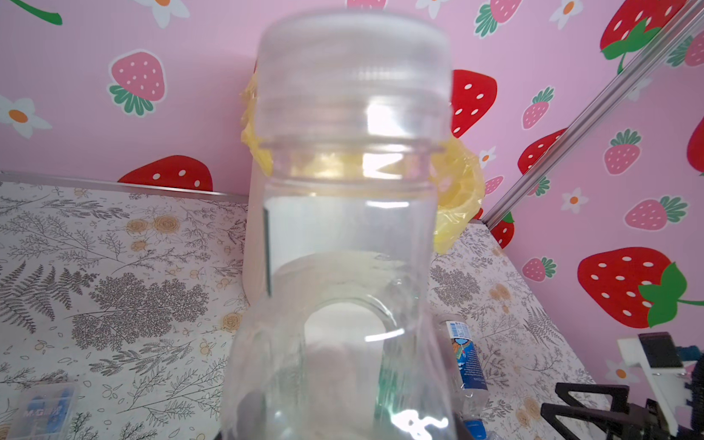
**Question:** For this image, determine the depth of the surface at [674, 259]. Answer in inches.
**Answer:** approx. 24.0 inches

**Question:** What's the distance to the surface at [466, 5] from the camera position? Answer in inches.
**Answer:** approx. 19.8 inches

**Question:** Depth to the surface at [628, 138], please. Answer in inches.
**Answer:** approx. 27.4 inches

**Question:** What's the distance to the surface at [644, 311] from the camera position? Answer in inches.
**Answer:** approx. 25.1 inches

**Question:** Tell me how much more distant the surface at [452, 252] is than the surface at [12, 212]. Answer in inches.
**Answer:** approx. 14.1 inches

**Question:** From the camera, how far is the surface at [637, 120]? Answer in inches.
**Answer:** approx. 27.1 inches

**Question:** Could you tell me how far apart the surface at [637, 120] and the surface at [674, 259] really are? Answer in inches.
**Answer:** approx. 11.8 inches

